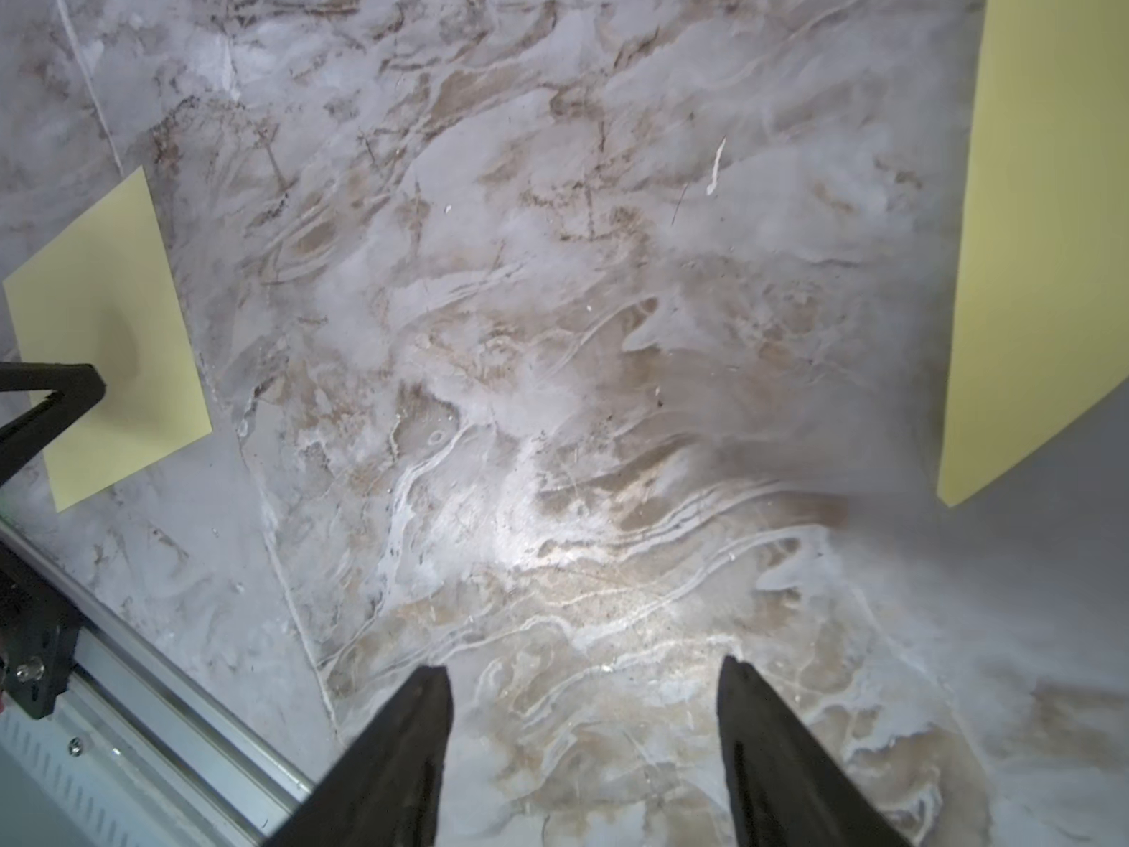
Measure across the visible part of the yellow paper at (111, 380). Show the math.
Physical span ≈ 14.4 cm
Edge pixels: (70, 224), (135, 471)
Span in the image = √((135 − 70)² + (471 − 224)²) = 255 px
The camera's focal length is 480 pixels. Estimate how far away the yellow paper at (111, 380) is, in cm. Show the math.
Distance = focal length × physical span ÷ span in the image = 480 × 14.4 ÷ 255 = 27.1 cm
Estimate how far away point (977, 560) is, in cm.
15.2
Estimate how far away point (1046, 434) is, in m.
0.138
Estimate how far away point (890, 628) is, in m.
0.160
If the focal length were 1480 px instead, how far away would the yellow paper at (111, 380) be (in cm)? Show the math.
Distance = focal length × physical span ÷ span in the image = 1480 × 14.4 ÷ 255 = 83.6 cm
